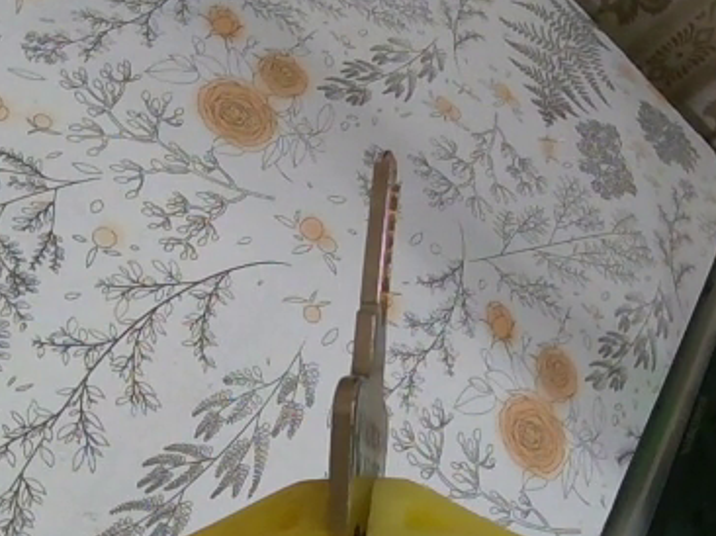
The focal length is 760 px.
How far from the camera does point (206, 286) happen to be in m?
0.302

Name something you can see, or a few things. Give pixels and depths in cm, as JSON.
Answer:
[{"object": "key", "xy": [374, 306], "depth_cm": 8.9}]

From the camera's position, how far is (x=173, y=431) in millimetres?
268

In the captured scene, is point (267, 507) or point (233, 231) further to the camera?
point (233, 231)

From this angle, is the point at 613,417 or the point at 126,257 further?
the point at 613,417

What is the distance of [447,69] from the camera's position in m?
0.455

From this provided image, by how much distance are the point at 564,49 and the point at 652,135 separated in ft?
0.293

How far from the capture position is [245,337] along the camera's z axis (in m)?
0.300

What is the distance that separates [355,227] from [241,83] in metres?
0.088

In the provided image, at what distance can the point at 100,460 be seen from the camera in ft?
0.823

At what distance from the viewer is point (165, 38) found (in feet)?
1.149

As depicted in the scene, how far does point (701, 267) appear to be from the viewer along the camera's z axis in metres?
0.500

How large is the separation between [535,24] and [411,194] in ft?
0.730

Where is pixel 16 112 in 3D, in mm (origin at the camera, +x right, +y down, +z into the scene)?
(-133, -61, 292)

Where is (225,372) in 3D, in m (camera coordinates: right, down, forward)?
(-0.050, 0.039, 0.289)

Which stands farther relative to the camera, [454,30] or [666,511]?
[454,30]

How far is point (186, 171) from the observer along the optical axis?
32.2 centimetres

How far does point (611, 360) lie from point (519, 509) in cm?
11.5
